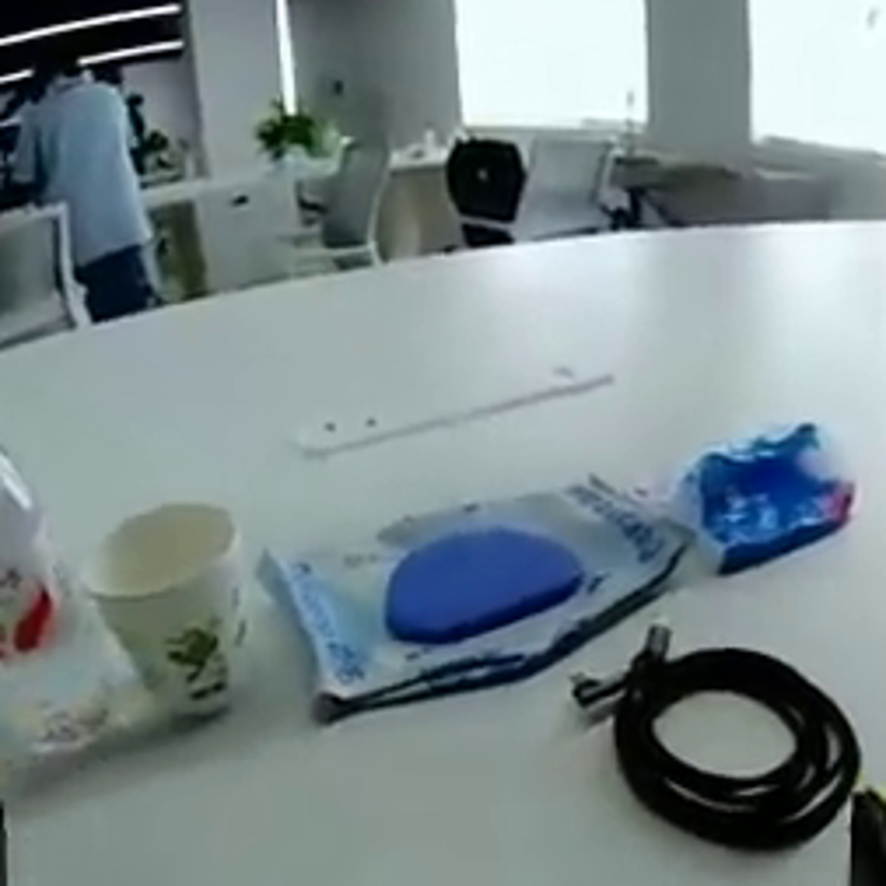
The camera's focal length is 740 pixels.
Which way the small blue tissue packet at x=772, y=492 moves to reach the paper cup, left or right in the image: left.
In terms of distance from the viewer, the paper cup is, compared with the small blue tissue packet, closer.
